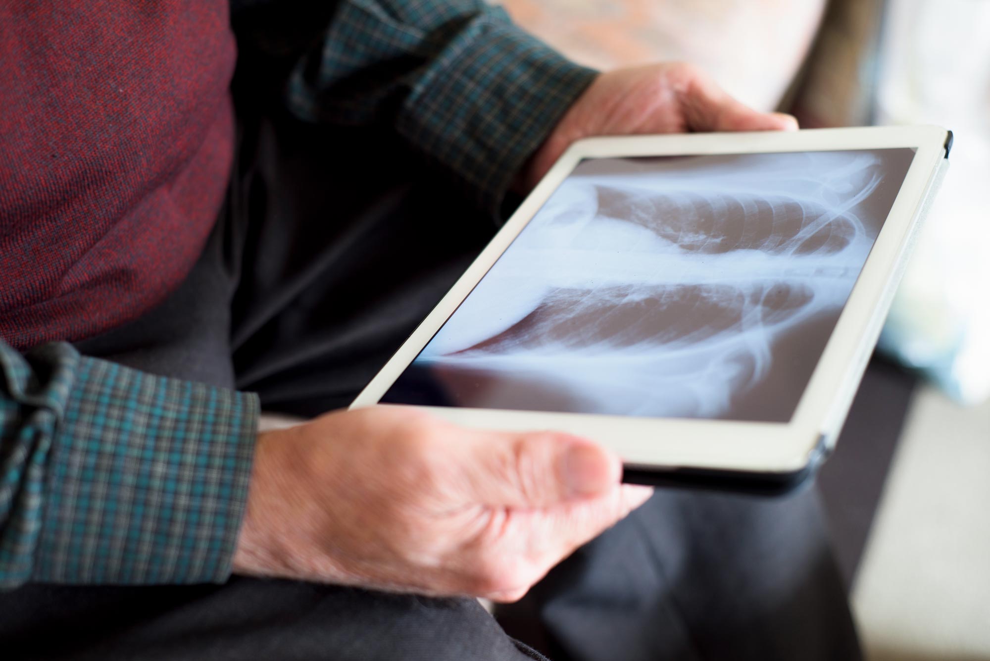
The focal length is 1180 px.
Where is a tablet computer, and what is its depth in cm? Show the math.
Pixel: (683, 300)
Endpoints: (356, 404), (920, 216)
Span in pixels = √((920 - 356)² + (404 - 216)²) = 595 px
Actual span ≈ 27.3 cm
Depth = focal length · actual span / span in pixels = 1180 · 27.3 / 595 = 54.1 cm
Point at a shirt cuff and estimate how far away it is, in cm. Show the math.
Pixel: (144, 480)
Endpoints: (75, 583), (206, 385)
Span in pixels = √((206 - 75)² + (583 - 385)²) = 237 px
Actual span ≈ 10.1 cm
Depth = focal length · actual span / span in pixels = 1180 · 10.1 / 237 = 50.3 cm
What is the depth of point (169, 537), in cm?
50.0
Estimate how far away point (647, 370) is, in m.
0.507
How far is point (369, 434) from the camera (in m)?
0.496
